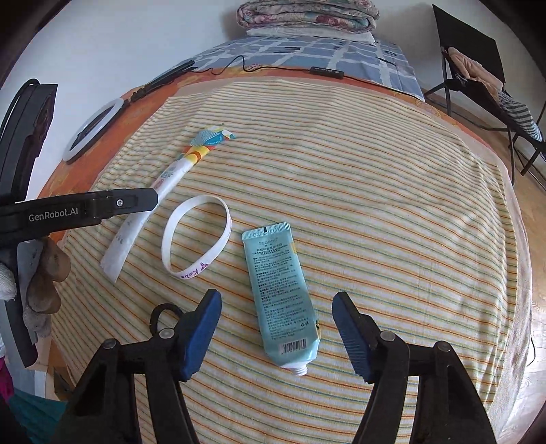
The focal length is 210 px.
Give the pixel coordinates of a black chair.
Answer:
(467, 42)

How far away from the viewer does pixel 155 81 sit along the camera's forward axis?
394 mm

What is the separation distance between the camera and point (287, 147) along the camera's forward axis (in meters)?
0.200

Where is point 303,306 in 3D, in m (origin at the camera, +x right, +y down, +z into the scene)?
(0.018, 0.043, 0.125)

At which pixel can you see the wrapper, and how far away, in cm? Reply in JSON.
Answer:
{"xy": [175, 171], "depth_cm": 17.6}

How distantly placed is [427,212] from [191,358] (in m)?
0.205

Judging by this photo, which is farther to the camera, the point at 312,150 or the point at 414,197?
the point at 312,150

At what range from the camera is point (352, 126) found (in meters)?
0.208

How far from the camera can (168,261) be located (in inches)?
6.20

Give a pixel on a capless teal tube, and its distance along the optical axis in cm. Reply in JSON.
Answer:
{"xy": [278, 290], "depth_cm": 13.3}

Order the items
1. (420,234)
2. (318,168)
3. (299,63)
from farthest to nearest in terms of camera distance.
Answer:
(299,63) > (318,168) > (420,234)

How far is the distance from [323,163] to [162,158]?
0.609 feet

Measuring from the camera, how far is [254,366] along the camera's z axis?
12.1 centimetres

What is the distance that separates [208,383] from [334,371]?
0.088m

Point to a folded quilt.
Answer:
(307,13)

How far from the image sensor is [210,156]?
0.676ft

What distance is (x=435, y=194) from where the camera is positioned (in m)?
0.164

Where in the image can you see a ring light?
[91, 131]

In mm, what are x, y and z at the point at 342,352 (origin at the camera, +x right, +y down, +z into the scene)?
(45, 77, 120)

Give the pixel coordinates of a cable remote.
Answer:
(325,71)

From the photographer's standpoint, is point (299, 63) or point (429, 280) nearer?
point (429, 280)

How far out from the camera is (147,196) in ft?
0.470

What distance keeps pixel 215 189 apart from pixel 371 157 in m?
0.157
